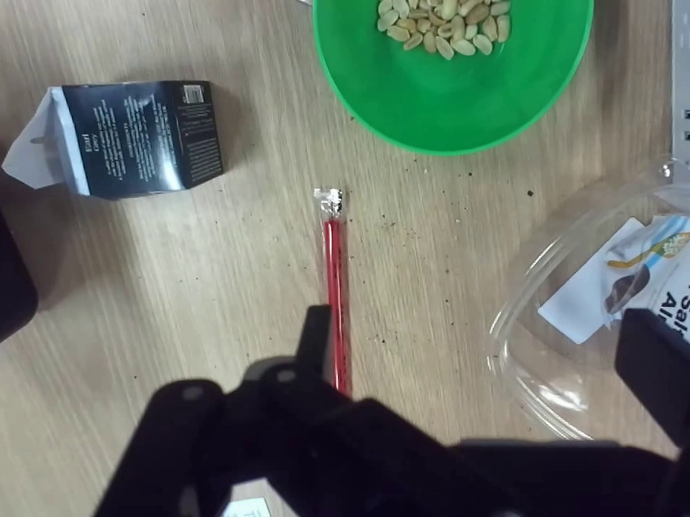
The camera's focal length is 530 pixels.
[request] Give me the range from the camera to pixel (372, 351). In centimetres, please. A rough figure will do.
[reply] Roughly 45 centimetres.
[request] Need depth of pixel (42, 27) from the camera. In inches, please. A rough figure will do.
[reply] Roughly 15 inches.
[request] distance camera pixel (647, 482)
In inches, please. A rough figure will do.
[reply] Roughly 3 inches.
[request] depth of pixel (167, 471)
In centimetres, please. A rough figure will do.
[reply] Roughly 9 centimetres.
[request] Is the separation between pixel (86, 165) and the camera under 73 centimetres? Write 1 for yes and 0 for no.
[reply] 1
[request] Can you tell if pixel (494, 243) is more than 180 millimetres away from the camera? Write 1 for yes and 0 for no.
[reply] 1
